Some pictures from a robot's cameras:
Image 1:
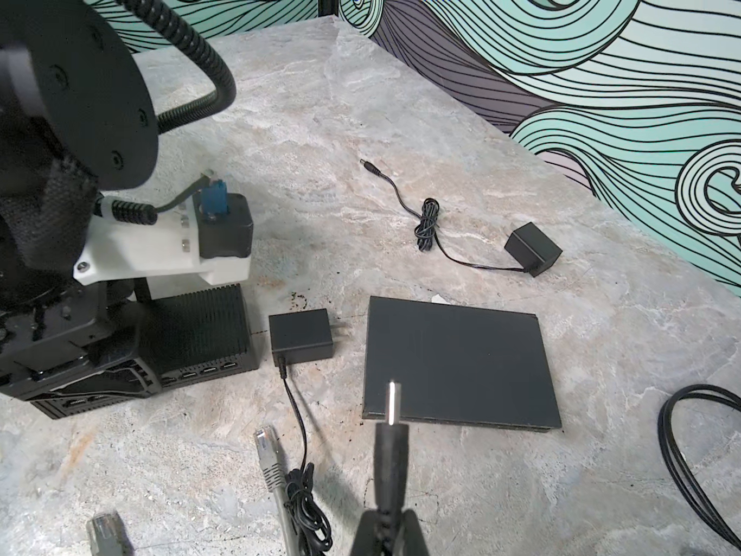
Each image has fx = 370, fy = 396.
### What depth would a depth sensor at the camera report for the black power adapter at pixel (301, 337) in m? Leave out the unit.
0.296

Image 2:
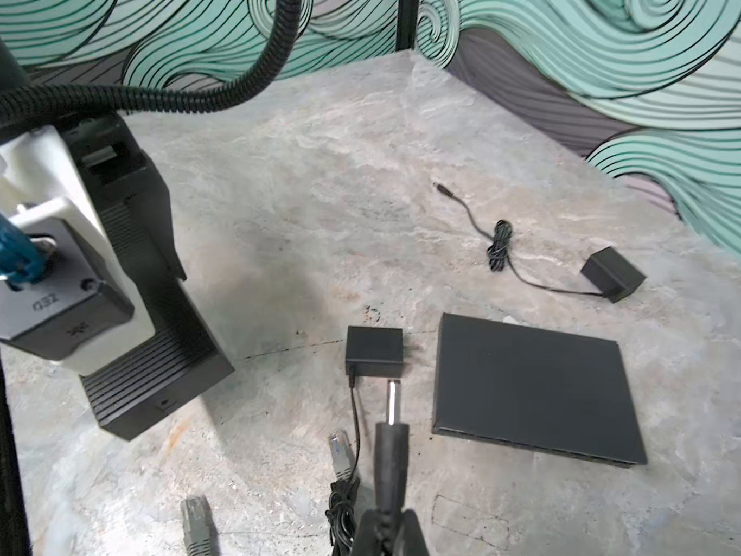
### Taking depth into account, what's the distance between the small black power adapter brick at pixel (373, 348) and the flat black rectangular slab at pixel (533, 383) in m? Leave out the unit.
0.133

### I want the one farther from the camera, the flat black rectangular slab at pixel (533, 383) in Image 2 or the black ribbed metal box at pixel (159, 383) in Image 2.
flat black rectangular slab

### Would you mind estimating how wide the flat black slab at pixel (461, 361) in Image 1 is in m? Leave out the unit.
0.102

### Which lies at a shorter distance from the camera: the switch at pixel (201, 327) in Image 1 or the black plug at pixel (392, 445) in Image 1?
black plug

